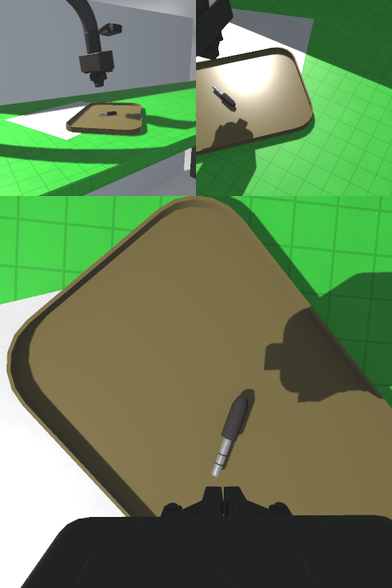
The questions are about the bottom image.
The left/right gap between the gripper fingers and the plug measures 0.011 m right.
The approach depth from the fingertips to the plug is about 0.084 m.
